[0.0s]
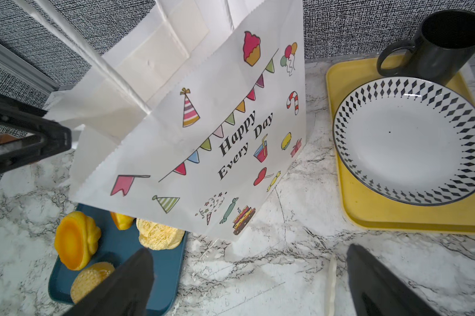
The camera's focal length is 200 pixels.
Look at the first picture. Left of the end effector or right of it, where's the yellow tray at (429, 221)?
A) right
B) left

A

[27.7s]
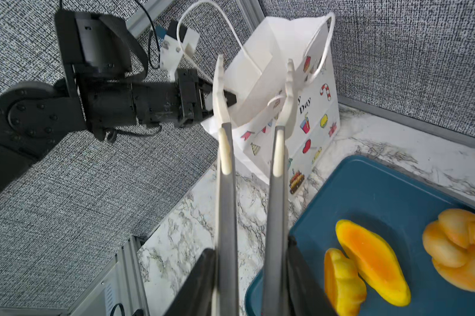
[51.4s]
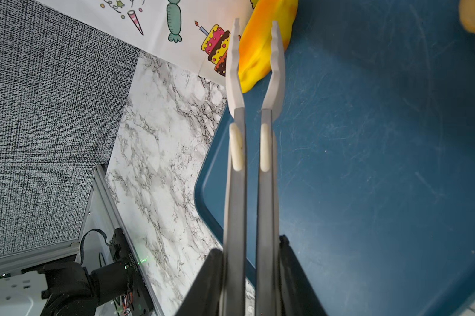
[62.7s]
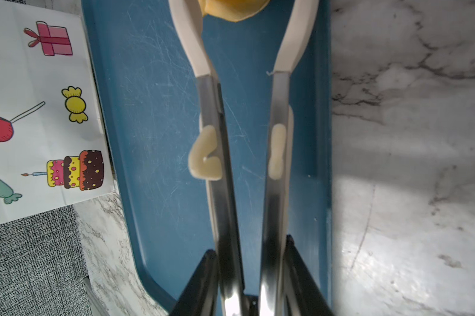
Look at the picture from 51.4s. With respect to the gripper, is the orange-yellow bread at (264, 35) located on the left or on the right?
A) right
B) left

A

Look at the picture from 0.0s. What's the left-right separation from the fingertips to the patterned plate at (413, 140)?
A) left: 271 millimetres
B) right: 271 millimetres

B

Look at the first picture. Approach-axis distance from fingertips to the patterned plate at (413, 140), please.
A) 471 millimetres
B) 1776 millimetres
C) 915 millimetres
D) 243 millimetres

D

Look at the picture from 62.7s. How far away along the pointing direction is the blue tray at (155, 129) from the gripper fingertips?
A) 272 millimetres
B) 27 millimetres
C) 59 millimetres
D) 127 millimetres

D

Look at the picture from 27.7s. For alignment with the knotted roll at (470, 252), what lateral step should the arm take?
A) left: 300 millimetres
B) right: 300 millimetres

B

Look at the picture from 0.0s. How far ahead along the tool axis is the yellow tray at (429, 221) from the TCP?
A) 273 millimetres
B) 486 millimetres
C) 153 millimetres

C

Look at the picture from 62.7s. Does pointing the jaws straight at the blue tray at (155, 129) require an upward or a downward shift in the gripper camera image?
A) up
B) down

A

